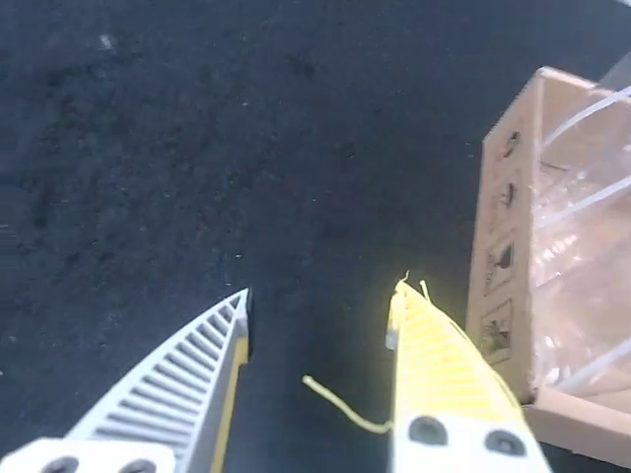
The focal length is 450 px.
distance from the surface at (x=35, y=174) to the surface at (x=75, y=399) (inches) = 4
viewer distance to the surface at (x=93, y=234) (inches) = 8
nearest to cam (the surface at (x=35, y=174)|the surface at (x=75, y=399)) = surface at (x=75, y=399)
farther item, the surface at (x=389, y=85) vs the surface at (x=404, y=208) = surface at (x=389, y=85)
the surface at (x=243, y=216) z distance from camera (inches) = 8
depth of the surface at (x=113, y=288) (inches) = 7
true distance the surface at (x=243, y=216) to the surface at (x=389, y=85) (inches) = 5
